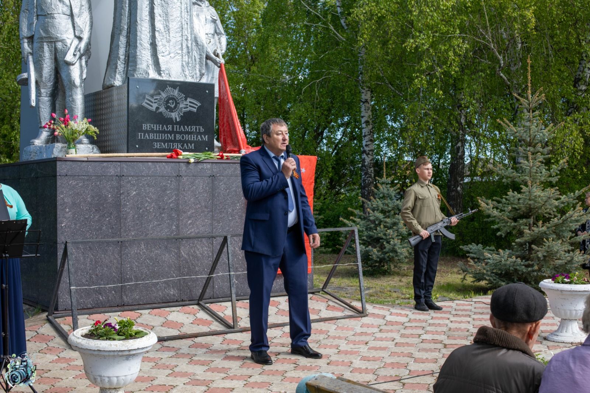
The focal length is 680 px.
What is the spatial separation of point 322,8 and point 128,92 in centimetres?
1137

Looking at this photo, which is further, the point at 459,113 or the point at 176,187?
the point at 459,113

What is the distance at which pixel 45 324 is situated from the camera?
6.68 metres

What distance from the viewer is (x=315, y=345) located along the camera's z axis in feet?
20.7

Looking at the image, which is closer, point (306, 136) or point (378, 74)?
point (378, 74)

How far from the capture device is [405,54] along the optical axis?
53.3 ft

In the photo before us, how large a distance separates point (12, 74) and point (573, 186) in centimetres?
2011

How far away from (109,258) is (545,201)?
610cm

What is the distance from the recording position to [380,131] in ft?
60.5

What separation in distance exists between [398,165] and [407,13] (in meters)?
3.73

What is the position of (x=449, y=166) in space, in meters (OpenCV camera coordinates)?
(4.09, -0.80, 17.91)

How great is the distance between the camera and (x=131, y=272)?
744 centimetres

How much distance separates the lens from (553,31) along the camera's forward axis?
14.9m

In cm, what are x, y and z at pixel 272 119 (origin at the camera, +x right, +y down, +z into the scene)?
(-19, -65, 568)

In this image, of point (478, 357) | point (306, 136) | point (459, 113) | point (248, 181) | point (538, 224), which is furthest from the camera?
point (306, 136)

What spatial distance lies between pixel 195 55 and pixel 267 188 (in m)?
4.77

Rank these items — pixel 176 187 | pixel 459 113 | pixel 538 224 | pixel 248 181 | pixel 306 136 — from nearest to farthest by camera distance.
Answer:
pixel 248 181
pixel 176 187
pixel 538 224
pixel 459 113
pixel 306 136

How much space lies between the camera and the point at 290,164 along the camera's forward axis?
5.37 metres

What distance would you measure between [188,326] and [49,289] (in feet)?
5.45

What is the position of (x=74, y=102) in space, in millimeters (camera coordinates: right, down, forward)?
(-2981, -1273, 9117)

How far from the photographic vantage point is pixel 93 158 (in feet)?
24.4

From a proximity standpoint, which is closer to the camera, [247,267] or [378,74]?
[247,267]

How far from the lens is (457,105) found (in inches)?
630
